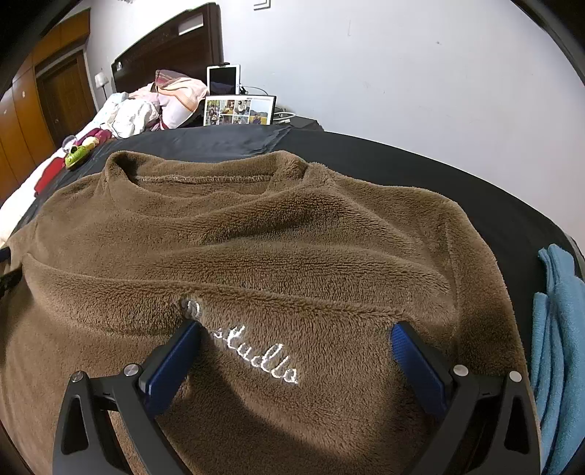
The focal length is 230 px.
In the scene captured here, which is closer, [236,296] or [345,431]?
[345,431]

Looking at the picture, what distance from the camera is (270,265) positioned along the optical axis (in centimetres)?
12.2

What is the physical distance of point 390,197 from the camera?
5.97 inches

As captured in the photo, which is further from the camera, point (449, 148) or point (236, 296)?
point (449, 148)

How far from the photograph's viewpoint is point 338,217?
142 millimetres

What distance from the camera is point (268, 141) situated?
24.3 centimetres

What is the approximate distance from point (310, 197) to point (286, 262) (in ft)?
0.158

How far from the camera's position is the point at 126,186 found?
17.1 cm

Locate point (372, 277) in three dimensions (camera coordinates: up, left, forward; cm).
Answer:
(-1.1, -4.2, 11.8)

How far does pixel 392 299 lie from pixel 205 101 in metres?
0.834

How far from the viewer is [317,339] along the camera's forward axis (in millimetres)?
101

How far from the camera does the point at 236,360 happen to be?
0.097 m

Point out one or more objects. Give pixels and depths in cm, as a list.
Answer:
- photo board [240, 110]: 57.6 cm
- brown fleece sweater [263, 234]: 13.9 cm

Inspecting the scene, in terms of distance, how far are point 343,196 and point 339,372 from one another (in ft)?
0.357

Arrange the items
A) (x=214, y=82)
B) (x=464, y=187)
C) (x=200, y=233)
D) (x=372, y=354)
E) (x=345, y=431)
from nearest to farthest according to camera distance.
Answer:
(x=345, y=431) → (x=372, y=354) → (x=200, y=233) → (x=464, y=187) → (x=214, y=82)

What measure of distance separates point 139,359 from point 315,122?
0.869 m

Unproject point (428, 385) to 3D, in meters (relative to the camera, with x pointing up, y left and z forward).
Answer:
(-0.049, -0.050, 0.065)

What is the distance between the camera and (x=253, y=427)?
0.079m
